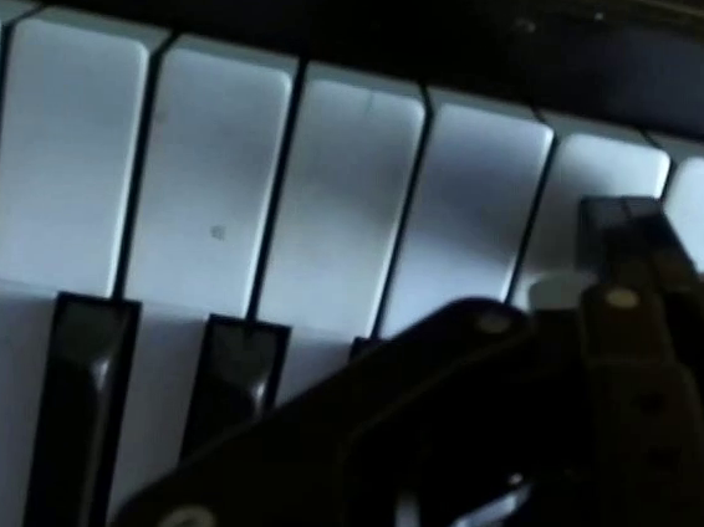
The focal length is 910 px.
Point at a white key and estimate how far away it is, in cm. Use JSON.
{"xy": [488, 143], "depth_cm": 16.3}
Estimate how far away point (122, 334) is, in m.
0.162
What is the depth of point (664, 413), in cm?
9.4
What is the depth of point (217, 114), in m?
0.156
